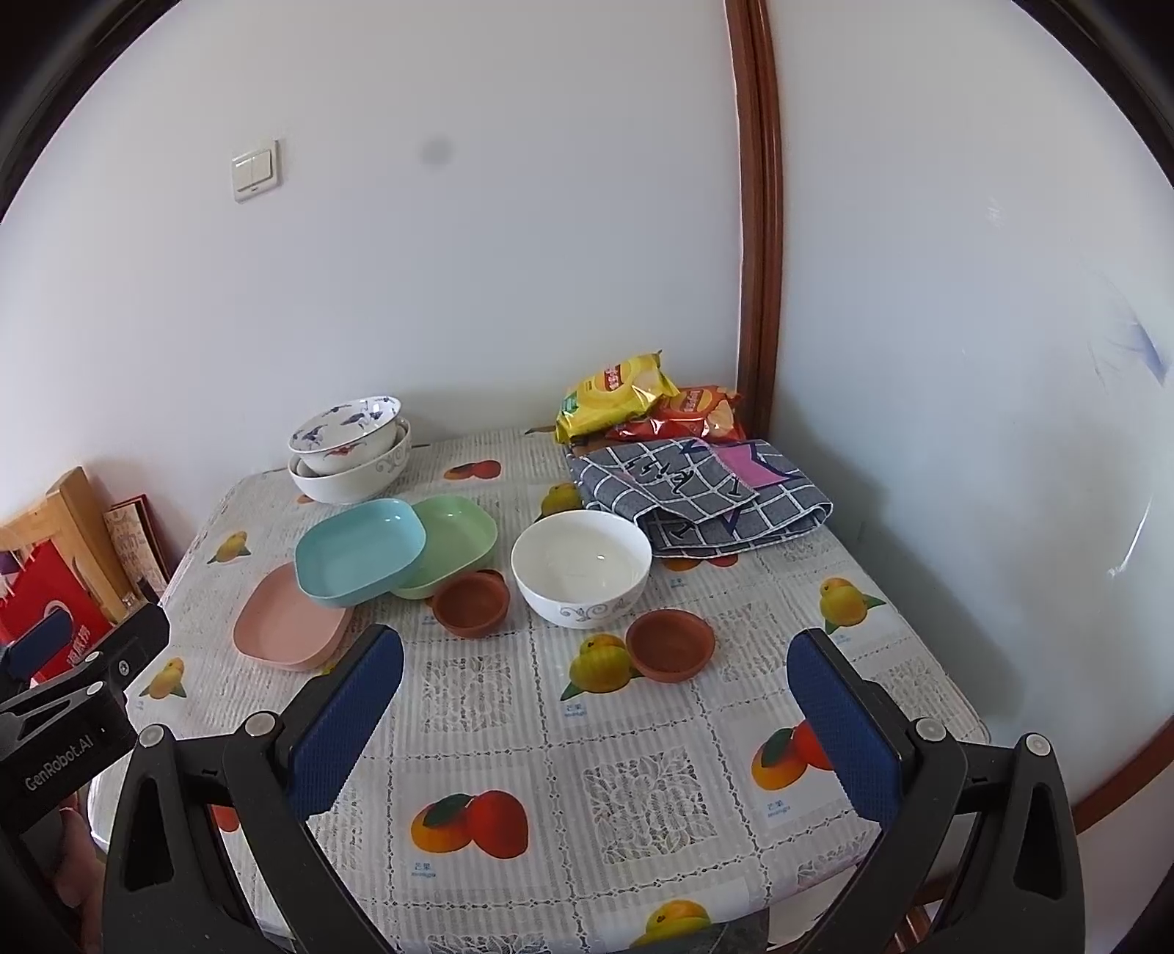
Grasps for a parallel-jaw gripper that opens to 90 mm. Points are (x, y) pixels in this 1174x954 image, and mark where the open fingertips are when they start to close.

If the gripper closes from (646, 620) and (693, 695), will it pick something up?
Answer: No

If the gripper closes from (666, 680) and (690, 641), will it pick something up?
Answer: No

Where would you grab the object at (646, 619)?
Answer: [[617, 667], [718, 649]]

